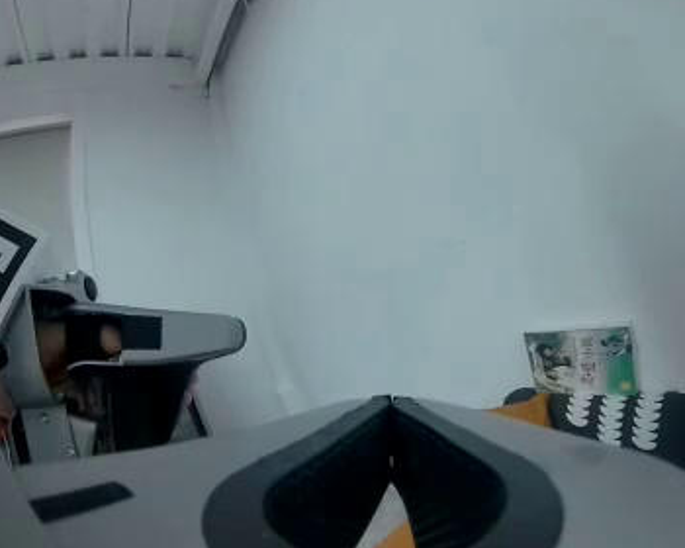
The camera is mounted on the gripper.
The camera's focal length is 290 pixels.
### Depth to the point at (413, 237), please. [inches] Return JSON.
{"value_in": 30.6}

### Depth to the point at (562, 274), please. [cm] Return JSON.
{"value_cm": 46.6}

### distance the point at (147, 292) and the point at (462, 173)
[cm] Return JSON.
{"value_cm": 200.7}

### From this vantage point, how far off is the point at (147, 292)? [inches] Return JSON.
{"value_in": 71.9}

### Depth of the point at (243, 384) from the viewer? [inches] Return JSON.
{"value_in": 79.2}

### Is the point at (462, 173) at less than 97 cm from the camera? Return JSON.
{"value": true}

